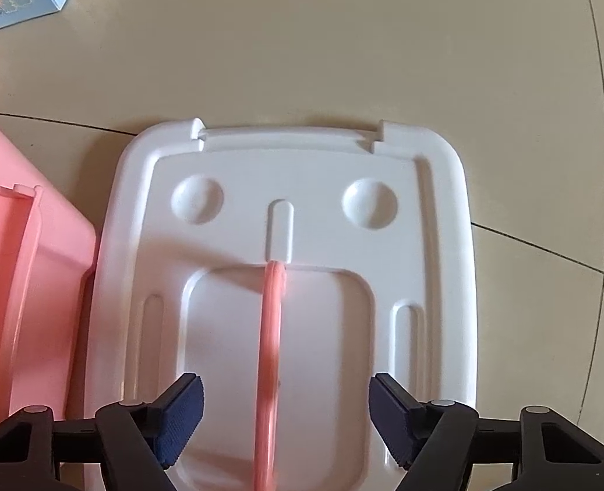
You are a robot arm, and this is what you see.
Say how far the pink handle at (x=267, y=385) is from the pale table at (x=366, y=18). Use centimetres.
Around 24.5cm.

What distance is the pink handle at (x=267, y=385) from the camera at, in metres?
Around 0.193m.

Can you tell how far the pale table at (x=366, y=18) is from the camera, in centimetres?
Around 27.4cm.

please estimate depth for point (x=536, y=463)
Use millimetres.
Around 63mm.

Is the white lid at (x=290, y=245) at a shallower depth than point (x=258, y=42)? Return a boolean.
True

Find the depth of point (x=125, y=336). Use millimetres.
Around 200mm.

